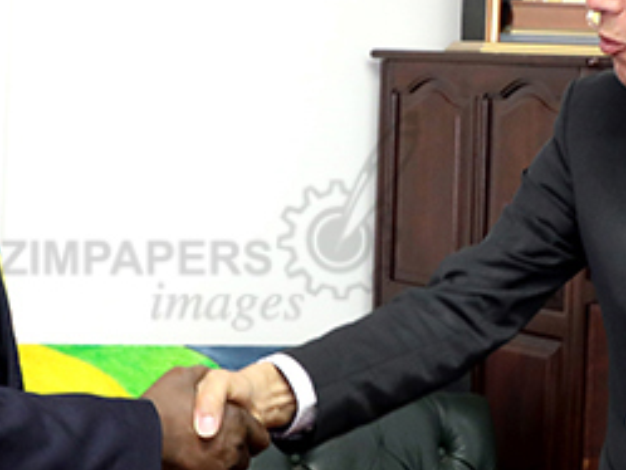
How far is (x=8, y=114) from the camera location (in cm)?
356

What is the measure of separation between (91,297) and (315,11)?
926 millimetres

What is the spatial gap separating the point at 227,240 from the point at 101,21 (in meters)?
0.64

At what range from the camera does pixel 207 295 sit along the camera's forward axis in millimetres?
3778

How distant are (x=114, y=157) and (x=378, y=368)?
59.7 inches

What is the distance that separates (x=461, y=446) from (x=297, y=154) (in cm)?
94

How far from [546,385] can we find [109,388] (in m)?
1.07

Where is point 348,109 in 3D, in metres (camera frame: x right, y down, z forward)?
(0.09, -0.33, 3.85)

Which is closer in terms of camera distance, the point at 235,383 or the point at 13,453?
the point at 13,453

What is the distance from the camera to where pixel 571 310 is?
331 cm

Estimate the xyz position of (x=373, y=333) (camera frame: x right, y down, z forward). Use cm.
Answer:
(10, 16, 236)

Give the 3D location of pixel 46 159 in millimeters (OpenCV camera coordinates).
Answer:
(-651, -184, 3608)

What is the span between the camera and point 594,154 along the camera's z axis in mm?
2223

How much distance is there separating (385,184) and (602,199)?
1.66 metres

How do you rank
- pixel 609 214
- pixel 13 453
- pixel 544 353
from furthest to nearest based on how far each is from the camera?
1. pixel 544 353
2. pixel 609 214
3. pixel 13 453

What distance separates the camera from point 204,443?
190 cm

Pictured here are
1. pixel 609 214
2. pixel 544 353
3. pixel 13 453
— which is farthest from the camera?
pixel 544 353

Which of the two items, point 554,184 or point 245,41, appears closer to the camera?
point 554,184

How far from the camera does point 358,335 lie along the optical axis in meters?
2.36

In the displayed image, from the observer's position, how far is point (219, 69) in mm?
3731

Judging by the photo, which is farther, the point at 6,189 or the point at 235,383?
the point at 6,189

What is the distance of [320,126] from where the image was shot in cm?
383

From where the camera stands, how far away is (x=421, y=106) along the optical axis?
12.2 feet
